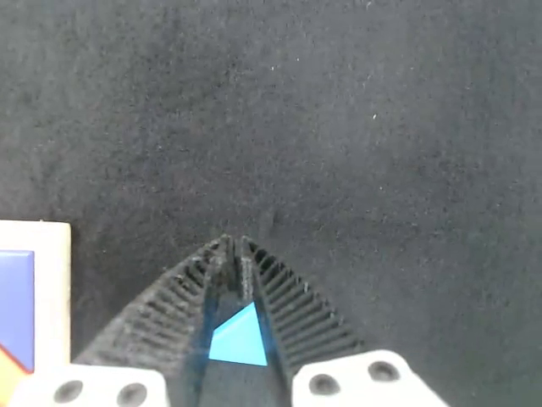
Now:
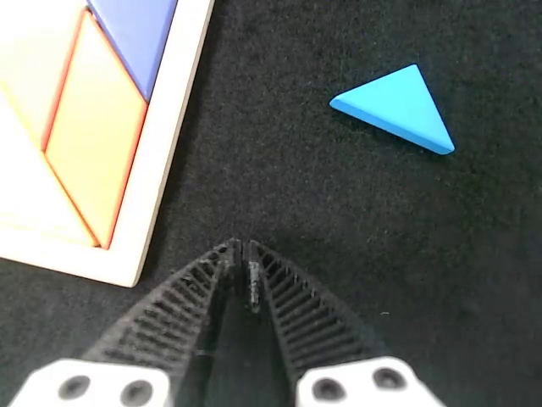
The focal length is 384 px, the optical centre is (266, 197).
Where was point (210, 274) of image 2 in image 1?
on the gripper
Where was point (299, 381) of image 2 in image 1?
on the gripper
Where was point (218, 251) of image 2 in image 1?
on the gripper
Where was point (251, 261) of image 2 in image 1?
on the gripper
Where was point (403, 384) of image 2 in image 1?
on the gripper
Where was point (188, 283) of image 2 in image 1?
on the gripper
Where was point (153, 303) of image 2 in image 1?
on the gripper
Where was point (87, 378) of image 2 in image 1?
on the gripper
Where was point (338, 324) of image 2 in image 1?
on the gripper
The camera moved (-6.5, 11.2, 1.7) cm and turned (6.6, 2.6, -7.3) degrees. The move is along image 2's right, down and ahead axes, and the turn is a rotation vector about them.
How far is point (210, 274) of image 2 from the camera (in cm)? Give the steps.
In image 1: it moves with the camera, so can't triangulate
Depth by eye ≈ 11.3 cm
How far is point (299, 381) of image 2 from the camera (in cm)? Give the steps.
In image 1: it moves with the camera, so can't triangulate
Depth by eye ≈ 7.8 cm
